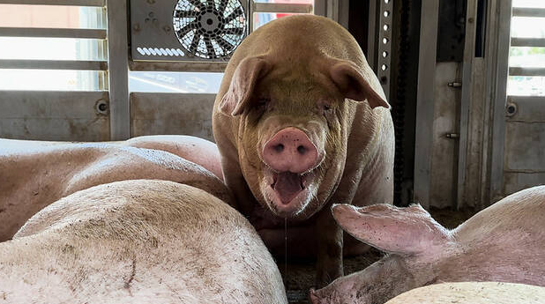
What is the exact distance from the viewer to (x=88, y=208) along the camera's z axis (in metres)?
1.74

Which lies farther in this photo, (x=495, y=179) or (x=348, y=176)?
(x=495, y=179)

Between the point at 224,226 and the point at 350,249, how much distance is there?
7.05ft

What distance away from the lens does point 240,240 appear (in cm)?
176

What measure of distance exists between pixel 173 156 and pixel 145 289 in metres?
1.75

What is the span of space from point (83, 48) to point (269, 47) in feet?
9.41

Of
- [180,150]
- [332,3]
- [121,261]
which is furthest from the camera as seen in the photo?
[332,3]

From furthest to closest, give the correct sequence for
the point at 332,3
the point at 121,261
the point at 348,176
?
the point at 332,3 → the point at 348,176 → the point at 121,261

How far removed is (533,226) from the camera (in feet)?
5.84

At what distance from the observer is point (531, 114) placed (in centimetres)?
546

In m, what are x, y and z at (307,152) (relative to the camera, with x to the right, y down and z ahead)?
(0.14, 0.00, 2.26)

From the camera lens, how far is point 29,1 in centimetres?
515

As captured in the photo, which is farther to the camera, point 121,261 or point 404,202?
point 404,202

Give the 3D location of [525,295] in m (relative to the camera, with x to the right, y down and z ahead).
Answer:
(0.51, 0.29, 1.17)

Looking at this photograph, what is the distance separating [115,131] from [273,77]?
2.96 meters

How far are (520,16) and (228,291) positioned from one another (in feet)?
16.2

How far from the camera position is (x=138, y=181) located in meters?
2.07

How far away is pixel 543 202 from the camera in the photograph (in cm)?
185

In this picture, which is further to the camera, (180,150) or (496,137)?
(496,137)

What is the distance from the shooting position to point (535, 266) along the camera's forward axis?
1713 millimetres

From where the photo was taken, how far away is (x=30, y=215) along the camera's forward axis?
302cm

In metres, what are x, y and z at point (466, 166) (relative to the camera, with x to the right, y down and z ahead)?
(1.82, 0.14, 5.44)

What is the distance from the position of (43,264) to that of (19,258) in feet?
0.18
